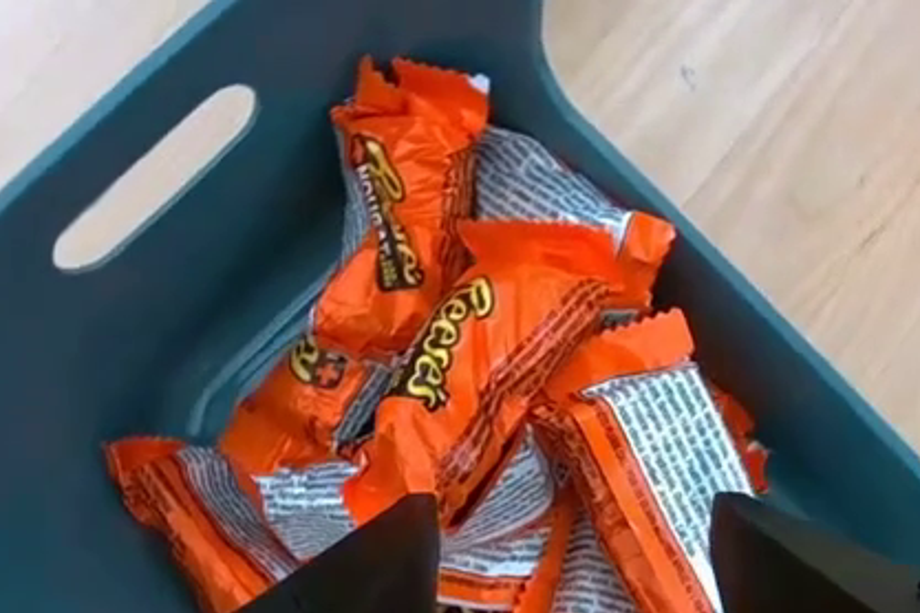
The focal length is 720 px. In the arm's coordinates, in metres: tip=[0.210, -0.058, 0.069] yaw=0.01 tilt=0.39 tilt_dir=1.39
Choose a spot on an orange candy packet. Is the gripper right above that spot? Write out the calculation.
Orange candy packet: at (627, 415)
Where the gripper would land: (543, 501)
Error right in the image ≈ 0.014 m
Error up in the image ≈ 0.018 m
Image right, in the arm's axes = (cos(yaw), sin(yaw)) = (cos(0.01), sin(0.01)) = (1.000, 0.010)
Image up, in the arm's axes = (-sin(yaw), cos(yaw)) = (-0.010, 1.000)
Move = error right × image right + error up × image up = 0.014 × (1.000, 0.010) + 0.018 × (-0.010, 1.000) = (0.014, 0.018) m
Target = tip + move = (0.210, -0.058) + (0.014, 0.018) = (0.224, -0.040) m
Distance to move = √(0.014² + 0.018²) = 0.023 m
Lined up (within 0.02 m)? 0.023 ≥ 0.02, so no
